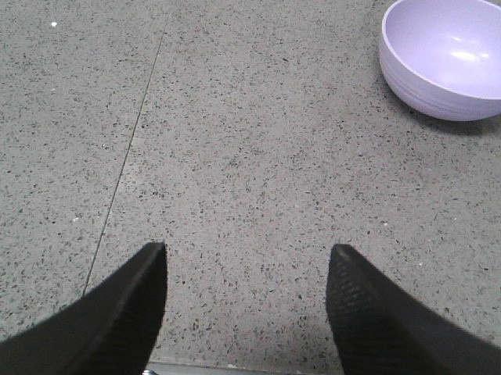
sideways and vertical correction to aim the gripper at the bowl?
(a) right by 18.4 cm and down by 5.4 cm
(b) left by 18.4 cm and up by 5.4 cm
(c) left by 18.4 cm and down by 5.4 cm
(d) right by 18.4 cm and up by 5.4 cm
(d) right by 18.4 cm and up by 5.4 cm
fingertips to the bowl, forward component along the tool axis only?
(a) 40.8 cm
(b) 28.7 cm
(b) 28.7 cm
